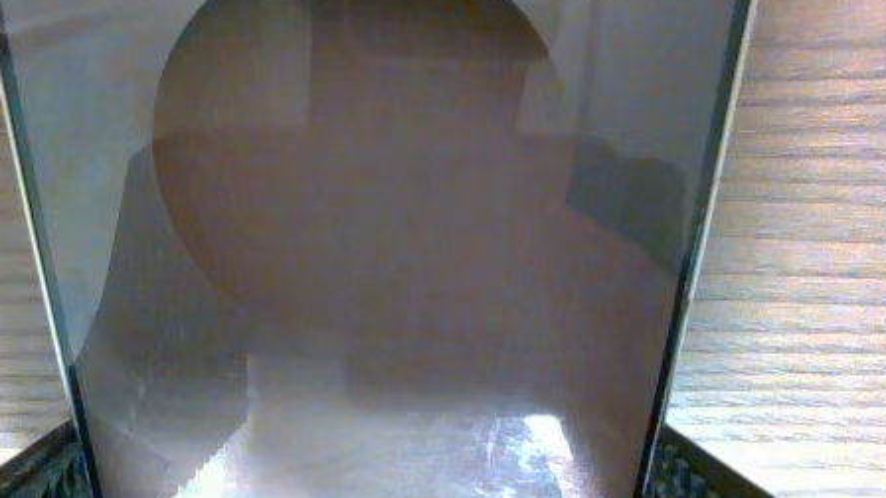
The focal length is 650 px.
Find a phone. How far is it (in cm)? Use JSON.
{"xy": [368, 85], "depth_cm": 7.2}
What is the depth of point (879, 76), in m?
0.076
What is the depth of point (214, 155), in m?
0.074
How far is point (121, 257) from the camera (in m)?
0.078
